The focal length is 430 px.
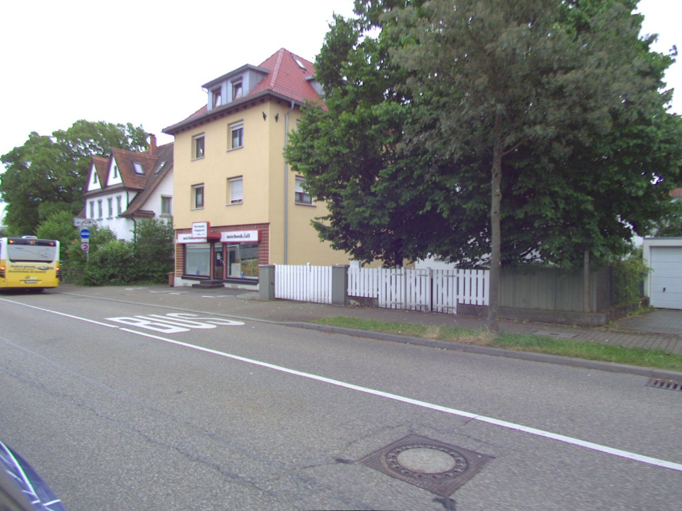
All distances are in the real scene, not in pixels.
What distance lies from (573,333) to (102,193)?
1372 inches

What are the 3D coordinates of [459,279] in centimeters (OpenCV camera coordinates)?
(306, 62, 1090)

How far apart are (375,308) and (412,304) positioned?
3.54 feet

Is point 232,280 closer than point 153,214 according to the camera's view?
Yes

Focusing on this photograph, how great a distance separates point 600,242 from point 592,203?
3.88 feet

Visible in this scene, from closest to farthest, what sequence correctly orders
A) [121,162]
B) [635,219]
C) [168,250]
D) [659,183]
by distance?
[659,183], [635,219], [168,250], [121,162]

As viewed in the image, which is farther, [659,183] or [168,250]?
[168,250]

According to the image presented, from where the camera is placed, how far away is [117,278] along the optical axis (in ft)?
92.2

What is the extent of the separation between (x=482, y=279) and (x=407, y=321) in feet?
7.21

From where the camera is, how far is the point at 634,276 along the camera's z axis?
1252 centimetres

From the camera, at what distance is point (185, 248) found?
25938 mm

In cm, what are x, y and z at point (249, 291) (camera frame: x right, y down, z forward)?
(-435, 171, 2053)

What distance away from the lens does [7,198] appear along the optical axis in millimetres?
40651

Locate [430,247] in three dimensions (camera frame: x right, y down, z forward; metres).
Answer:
(2.40, -0.20, 11.30)

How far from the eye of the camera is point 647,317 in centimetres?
1043

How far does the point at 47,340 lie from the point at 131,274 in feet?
71.1

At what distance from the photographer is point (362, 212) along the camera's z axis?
12309 mm

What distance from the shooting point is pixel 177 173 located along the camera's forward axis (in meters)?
26.1

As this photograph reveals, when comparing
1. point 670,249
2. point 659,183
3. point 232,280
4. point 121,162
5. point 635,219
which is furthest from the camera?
point 121,162

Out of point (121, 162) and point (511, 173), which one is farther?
point (121, 162)

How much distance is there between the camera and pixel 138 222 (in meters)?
30.1

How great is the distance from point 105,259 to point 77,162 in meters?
22.8

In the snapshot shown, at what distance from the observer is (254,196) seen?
2095 cm
